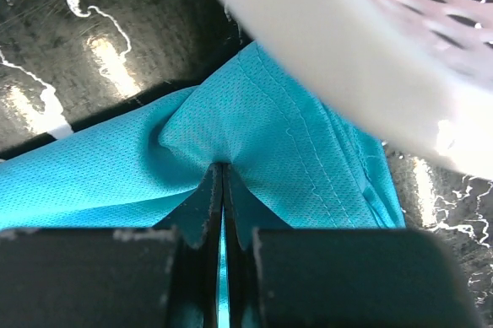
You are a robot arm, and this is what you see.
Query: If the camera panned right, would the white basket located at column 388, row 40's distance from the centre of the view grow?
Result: no
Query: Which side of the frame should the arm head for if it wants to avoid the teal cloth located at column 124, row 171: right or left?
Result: right
